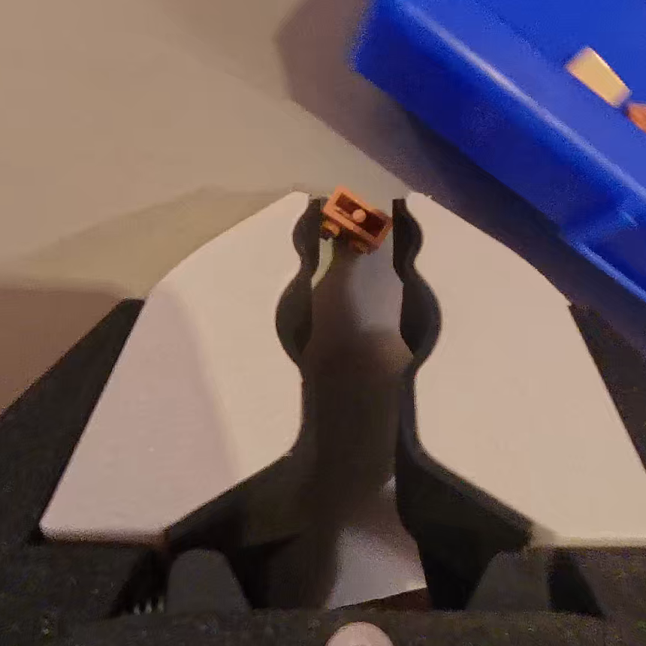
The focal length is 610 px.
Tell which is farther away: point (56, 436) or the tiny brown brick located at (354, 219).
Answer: the tiny brown brick located at (354, 219)
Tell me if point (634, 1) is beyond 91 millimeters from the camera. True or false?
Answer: true
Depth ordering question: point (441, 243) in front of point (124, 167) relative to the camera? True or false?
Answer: true
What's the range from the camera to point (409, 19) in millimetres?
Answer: 105 millimeters
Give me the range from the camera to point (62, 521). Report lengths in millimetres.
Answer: 69 millimeters
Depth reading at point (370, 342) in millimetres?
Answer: 152 millimeters
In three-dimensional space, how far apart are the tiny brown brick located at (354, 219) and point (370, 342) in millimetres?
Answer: 31 millimeters
